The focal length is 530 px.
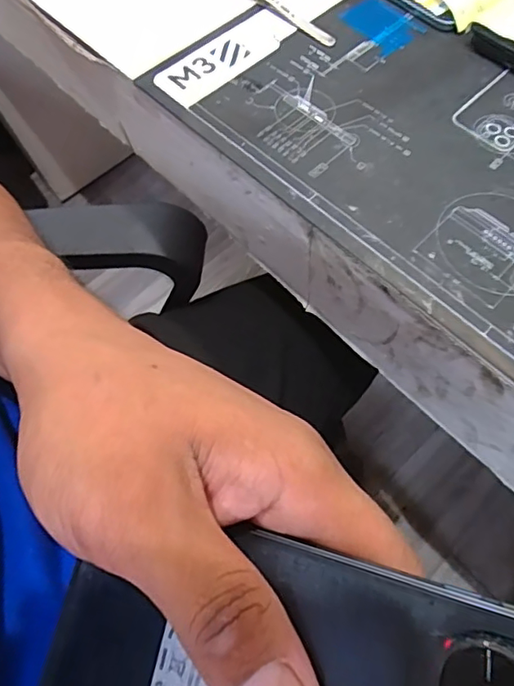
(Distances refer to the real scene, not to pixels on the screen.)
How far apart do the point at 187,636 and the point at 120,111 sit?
16.34 inches

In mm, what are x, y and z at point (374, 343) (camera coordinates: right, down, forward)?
(83, -2, 365)

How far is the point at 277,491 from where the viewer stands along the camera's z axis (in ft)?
0.480

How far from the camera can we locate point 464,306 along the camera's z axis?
280 mm

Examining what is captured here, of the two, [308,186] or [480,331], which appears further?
[308,186]

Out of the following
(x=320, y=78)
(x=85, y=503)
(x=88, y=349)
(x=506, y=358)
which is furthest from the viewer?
(x=320, y=78)

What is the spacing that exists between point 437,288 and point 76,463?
0.706 feet

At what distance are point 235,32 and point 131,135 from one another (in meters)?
0.135

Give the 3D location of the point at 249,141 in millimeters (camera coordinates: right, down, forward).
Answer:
(-5, -136, 339)

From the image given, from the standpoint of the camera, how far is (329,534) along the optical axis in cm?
14.9

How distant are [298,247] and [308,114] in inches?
3.67

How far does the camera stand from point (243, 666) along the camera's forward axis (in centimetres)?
13.2

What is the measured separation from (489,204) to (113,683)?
0.291m

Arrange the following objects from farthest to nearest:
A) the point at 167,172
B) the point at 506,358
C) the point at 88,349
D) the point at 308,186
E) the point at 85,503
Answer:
the point at 167,172, the point at 308,186, the point at 506,358, the point at 88,349, the point at 85,503

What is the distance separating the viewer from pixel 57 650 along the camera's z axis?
178 mm

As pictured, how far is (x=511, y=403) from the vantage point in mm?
276

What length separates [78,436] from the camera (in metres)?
0.144

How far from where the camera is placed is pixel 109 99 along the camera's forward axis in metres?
0.432

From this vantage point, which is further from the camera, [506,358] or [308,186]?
[308,186]

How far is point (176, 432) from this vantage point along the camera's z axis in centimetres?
14.5

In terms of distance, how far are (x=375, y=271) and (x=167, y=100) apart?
19.4 cm

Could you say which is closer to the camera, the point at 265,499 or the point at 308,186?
the point at 265,499

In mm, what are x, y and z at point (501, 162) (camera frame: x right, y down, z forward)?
(157, -116, 316)
